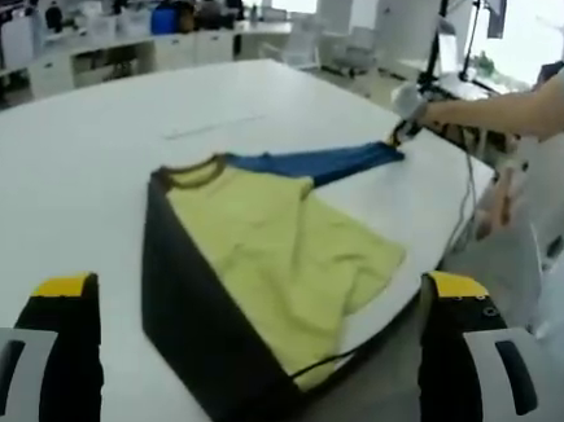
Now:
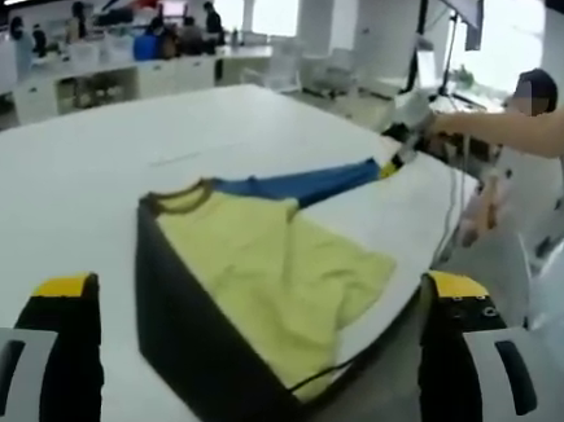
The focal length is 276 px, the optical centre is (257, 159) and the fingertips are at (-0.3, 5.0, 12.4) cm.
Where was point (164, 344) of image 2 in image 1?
[168, 323]
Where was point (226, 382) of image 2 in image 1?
[227, 365]
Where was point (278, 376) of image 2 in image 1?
[280, 362]
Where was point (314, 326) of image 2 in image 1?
[321, 311]
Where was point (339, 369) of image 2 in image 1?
[342, 358]
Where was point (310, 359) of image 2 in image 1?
[314, 345]
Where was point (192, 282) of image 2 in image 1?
[200, 261]
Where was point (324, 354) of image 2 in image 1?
[329, 341]
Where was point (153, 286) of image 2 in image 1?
[160, 264]
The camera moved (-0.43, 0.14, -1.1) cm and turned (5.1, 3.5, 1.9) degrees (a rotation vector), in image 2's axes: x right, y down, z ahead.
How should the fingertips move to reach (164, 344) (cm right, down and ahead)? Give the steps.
Match in image 1: (168, 323)
Lens distortion: too large to triangulate
Depth by eye ≈ 24.6 cm
Right of the camera ≈ -10.5 cm
Down from the camera ≈ 21.0 cm
From the fingertips = (right, down, depth) − fingertips = (-10.5, 21.0, 24.6) − (-0.3, 5.0, 12.4) = (-10.2, 16.0, 12.2) cm
Is that point where the fingertips would close? no
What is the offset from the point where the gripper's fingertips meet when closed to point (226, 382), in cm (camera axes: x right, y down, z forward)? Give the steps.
Match in image 1: (227, 365)
Lens distortion: too large to triangulate
Depth by eye ≈ 21.4 cm
Right of the camera ≈ -3.2 cm
Down from the camera ≈ 23.1 cm
From the fingertips = (right, down, depth) − fingertips = (-3.2, 23.1, 21.4) − (-0.3, 5.0, 12.4) = (-2.9, 18.1, 9.0) cm
Is that point where the fingertips would close? no
